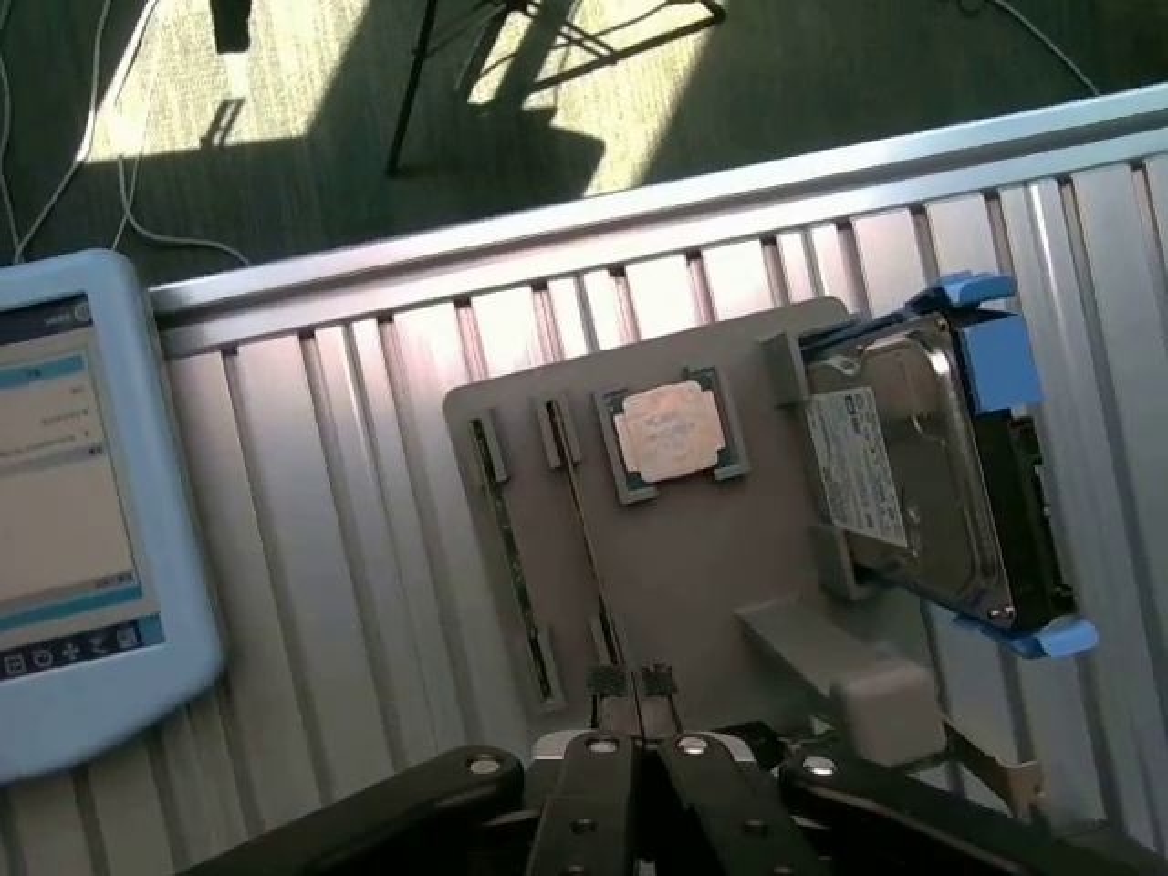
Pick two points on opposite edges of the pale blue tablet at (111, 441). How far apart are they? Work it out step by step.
Real size: about 22.2 cm
Endpoints: (111, 254), (111, 745)
Apparent size = 745 - 254 = 491 px
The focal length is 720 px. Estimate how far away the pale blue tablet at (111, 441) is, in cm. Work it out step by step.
Depth = focal length * real size / apparent size = 720 * 22.2 / 491 = 32.6 cm
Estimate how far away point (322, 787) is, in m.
0.360
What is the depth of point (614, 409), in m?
0.346
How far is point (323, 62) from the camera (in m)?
1.191
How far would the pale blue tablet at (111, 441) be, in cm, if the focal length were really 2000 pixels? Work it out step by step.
Depth = focal length * real size / apparent size = 2000 * 22.2 / 491 = 90.4 cm
